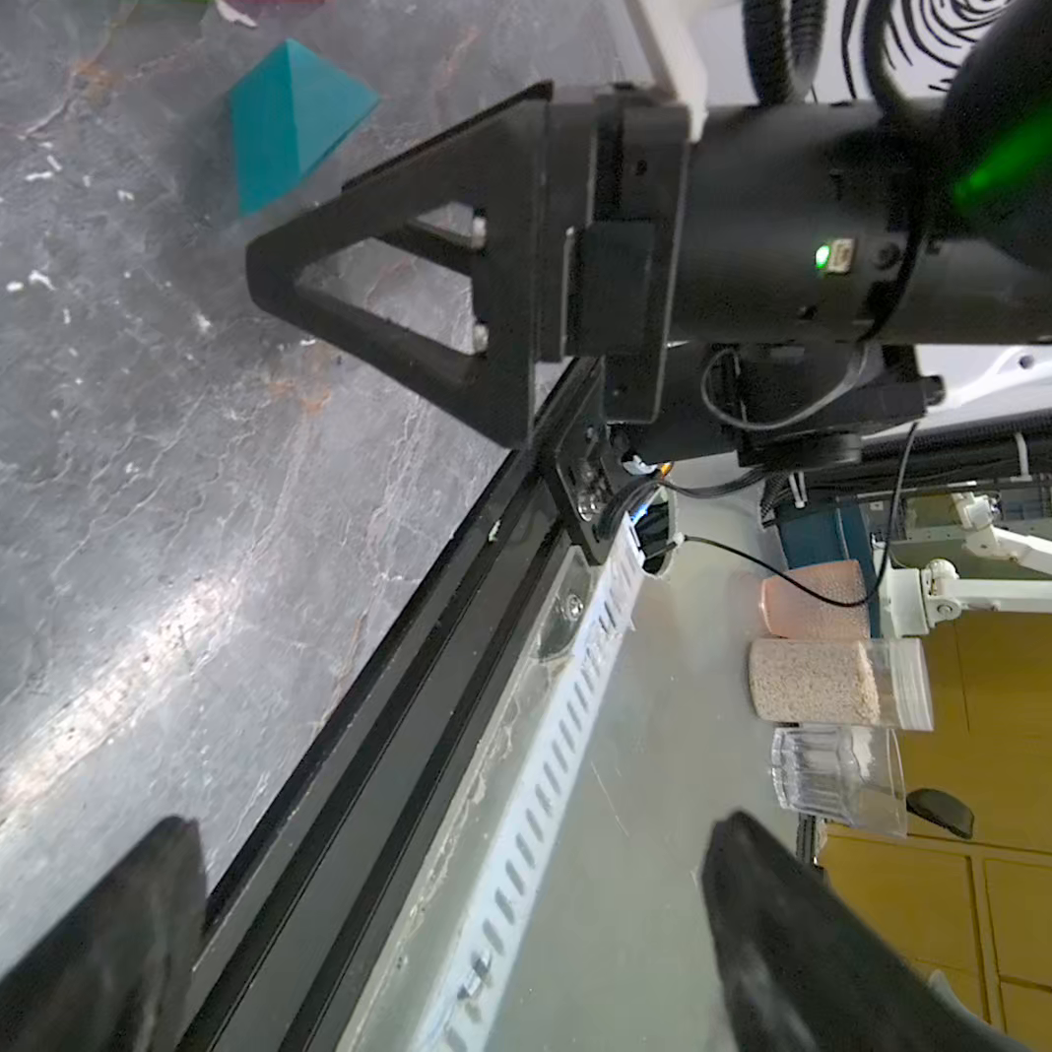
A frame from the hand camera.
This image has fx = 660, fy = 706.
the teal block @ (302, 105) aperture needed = 4.2 cm.
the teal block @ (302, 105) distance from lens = 19.7 cm.
